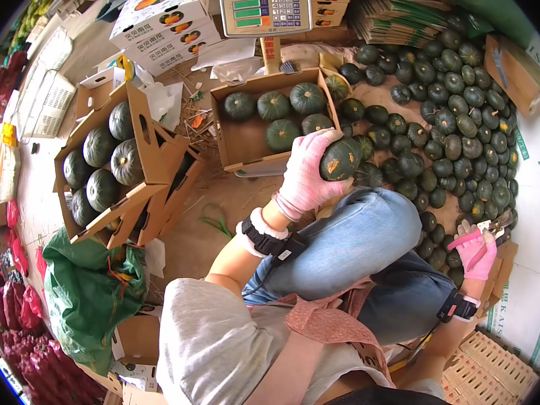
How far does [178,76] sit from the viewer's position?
0.711m

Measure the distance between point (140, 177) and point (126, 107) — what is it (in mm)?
162

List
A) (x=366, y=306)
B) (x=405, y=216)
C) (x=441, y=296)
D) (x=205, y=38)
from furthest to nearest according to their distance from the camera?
(x=205, y=38) > (x=366, y=306) > (x=441, y=296) > (x=405, y=216)

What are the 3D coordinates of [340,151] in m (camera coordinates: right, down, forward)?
(0.102, -0.073, 0.279)

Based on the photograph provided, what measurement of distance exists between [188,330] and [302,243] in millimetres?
242

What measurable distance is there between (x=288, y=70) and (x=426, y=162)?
2.151ft

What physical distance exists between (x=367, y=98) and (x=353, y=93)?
0.214 feet

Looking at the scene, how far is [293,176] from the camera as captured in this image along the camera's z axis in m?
0.311

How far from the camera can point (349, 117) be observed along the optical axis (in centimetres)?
63.9

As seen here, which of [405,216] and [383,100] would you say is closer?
[405,216]

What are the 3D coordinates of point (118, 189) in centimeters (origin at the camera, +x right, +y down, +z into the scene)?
(-34.9, -3.0, 38.2)

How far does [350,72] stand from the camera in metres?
0.607

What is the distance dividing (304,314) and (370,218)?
0.568 ft

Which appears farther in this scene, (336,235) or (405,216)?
(336,235)

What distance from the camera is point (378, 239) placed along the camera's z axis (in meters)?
0.279

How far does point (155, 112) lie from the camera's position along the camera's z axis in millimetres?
677

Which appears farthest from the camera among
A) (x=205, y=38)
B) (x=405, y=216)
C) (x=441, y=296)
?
(x=205, y=38)

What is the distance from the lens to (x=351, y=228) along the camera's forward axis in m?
0.307

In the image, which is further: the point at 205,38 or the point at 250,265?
the point at 205,38

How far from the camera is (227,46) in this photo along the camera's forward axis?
697 millimetres

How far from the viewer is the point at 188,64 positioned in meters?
0.691

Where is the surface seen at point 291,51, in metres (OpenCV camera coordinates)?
(0.078, -0.555, 0.606)

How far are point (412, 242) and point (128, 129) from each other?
579 mm
